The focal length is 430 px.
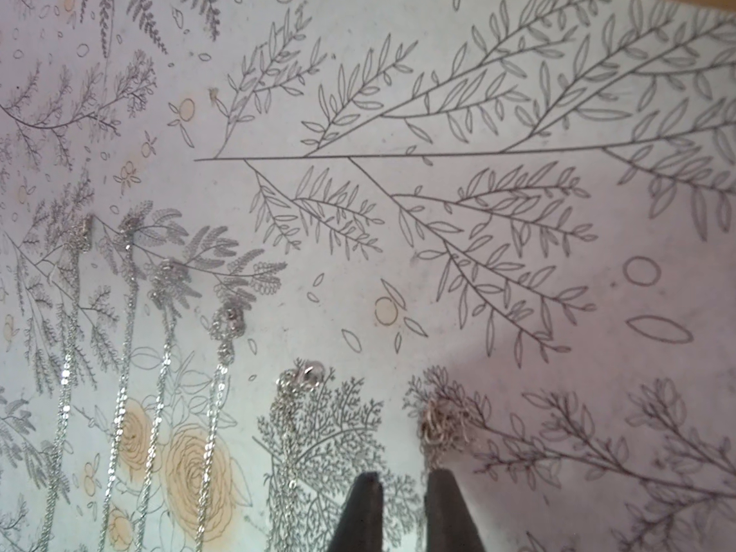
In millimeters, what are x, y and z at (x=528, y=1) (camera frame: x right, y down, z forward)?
(38, -61, 97)

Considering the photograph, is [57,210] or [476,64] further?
[57,210]

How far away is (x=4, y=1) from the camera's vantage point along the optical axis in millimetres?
250

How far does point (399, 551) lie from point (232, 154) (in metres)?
0.126

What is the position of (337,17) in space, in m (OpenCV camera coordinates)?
(-0.009, -0.072, 0.127)

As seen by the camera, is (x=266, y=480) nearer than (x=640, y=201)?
No

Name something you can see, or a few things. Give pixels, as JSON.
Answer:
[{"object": "thin silver necklace", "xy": [442, 422]}]

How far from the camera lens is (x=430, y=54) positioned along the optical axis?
11.1 cm

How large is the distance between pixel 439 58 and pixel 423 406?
0.280 ft

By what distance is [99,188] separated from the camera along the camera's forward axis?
0.199 metres

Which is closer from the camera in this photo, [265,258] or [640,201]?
[640,201]

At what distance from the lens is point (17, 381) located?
0.804ft

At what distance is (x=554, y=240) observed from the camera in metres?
0.096

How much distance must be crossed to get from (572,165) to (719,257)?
3.3cm

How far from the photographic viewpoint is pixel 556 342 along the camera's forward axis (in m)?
0.097

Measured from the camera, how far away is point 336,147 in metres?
0.128

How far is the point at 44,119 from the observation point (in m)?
0.226

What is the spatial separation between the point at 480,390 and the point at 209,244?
0.350 ft
